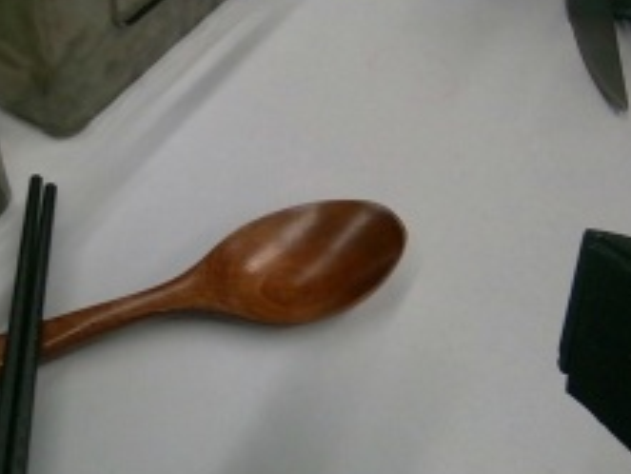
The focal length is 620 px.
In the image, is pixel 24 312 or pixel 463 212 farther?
pixel 463 212

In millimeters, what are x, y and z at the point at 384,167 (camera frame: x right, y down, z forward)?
(26, -28, 254)

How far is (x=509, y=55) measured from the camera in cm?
31.3

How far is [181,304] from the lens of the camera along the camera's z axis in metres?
0.19

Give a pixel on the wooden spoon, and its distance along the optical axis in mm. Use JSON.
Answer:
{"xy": [244, 275], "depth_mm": 194}

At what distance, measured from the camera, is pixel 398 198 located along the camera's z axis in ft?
0.80

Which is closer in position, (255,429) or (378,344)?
(255,429)

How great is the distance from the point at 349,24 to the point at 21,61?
6.52 inches

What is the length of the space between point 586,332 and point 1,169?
177 millimetres

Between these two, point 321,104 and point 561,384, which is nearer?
point 561,384

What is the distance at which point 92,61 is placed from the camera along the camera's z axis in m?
0.22

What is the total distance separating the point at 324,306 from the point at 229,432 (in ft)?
0.15

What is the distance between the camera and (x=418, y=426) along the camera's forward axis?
192mm

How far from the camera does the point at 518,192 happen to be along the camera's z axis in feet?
0.85

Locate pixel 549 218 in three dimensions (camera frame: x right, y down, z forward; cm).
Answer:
(8.7, -0.7, 25.3)

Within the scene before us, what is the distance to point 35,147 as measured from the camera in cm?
22.6

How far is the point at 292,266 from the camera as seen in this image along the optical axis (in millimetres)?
198

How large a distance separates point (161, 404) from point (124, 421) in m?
0.01
